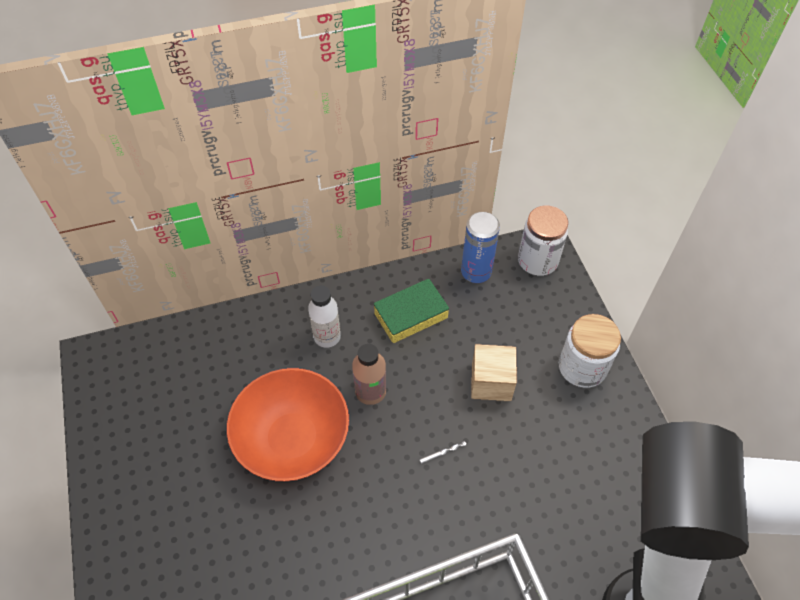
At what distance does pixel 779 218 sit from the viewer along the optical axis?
1.261 metres

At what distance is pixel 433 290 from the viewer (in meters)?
1.252

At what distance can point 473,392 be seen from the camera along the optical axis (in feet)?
3.804

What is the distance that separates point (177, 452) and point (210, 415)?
0.239 ft

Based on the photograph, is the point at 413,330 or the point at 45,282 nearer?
the point at 413,330

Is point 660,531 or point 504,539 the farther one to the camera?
point 504,539

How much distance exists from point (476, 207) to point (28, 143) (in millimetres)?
942

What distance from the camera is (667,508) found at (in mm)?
600

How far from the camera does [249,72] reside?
4.163 feet

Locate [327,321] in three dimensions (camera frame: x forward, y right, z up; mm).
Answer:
(1163, -112, -33)

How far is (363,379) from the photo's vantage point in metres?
1.104

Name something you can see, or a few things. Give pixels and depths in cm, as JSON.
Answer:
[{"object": "block", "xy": [493, 372], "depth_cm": 113.3}, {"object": "jar", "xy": [543, 240], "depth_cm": 122.7}]

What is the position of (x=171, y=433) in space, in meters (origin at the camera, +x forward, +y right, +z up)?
(1.146, -0.347, -0.202)

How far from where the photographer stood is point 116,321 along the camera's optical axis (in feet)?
5.625

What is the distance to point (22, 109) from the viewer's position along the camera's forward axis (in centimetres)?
120.1

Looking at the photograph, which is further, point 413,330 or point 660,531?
point 413,330

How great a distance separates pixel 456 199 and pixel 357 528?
868 mm

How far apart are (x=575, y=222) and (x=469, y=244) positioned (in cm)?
102.8
